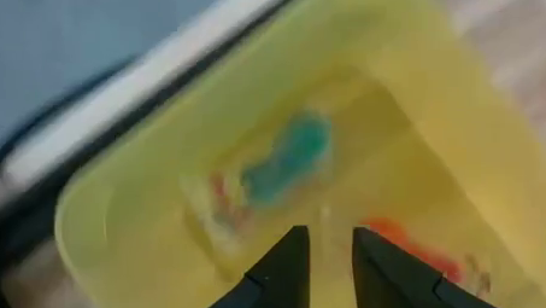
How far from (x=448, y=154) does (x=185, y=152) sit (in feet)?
0.354

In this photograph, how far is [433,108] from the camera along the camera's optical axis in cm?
16.4

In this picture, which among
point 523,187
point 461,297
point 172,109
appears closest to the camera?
point 461,297

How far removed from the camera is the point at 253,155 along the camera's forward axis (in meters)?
0.168

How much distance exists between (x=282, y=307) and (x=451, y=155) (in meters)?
0.127

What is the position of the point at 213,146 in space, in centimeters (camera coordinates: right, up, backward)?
(-2.3, 0.3, -15.9)

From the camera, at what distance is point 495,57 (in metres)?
0.160

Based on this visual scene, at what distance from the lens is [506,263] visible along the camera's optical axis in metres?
0.155

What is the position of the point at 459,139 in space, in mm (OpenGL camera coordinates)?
(79, 6, -161)

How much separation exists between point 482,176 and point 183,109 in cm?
12.4

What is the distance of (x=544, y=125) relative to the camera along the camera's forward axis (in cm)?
15.6

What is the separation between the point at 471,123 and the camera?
16.1cm

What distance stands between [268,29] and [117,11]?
2.292 ft

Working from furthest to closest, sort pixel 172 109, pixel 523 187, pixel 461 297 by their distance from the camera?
1. pixel 523 187
2. pixel 172 109
3. pixel 461 297

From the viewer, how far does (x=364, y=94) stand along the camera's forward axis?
168 millimetres

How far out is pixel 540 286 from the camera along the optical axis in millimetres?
153

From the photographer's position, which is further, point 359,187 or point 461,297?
point 359,187

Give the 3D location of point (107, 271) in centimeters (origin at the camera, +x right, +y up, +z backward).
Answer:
(-5.4, -3.9, -13.0)

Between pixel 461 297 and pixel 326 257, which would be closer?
pixel 461 297

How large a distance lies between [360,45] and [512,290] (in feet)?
0.400

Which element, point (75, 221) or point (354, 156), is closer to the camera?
point (75, 221)

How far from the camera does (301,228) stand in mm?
103

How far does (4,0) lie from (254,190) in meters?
0.817
